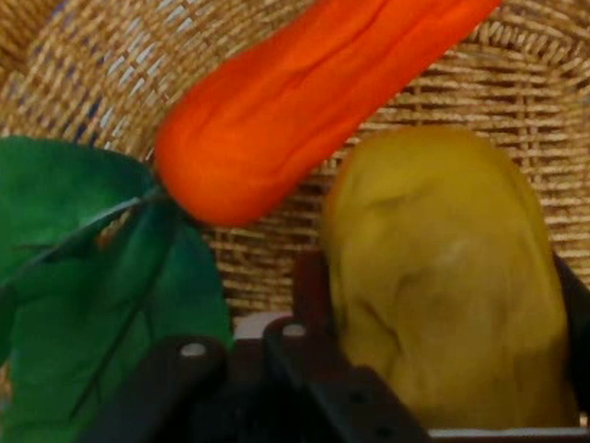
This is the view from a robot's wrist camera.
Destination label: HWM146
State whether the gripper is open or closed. Open, around the yellowish-brown object
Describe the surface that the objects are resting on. They are resting on a woven, tan wicker surface.
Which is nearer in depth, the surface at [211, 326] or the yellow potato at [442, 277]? the yellow potato at [442, 277]
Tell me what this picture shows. A dark gripper reaches toward a yellowish-brown, potato-like object, with a bright orange elongated object and green artificial leaves nearby on woven wicker.
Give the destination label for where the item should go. The destination label is HWM146.
